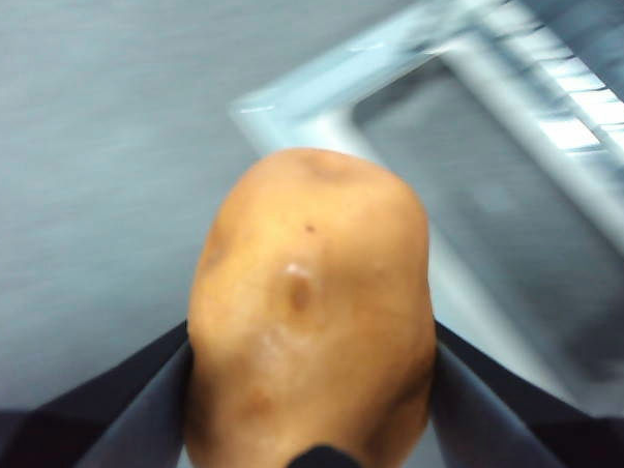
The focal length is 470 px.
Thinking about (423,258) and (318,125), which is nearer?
(423,258)

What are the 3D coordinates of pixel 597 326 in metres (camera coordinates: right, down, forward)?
(0.171, 0.055, 0.278)

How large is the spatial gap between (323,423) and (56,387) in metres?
0.228

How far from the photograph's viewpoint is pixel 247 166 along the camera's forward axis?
0.305 meters

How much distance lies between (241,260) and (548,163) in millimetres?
273

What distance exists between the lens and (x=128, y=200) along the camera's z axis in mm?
294

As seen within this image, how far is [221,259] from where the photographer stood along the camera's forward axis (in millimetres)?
96

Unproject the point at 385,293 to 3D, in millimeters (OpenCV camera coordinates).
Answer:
(14, 12, 91)

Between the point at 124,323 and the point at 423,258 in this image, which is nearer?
the point at 423,258

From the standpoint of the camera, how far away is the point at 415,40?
341 mm

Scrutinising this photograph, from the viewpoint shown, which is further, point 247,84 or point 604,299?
point 247,84

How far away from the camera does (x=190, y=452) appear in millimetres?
102

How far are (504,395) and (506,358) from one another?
20.2 centimetres

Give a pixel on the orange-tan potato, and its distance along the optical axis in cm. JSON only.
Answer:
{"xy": [309, 310], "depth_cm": 8.5}

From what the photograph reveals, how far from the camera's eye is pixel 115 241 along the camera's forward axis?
0.285m

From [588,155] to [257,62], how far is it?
0.726 ft

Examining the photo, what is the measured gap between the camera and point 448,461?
0.109 metres

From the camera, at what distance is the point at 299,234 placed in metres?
0.089
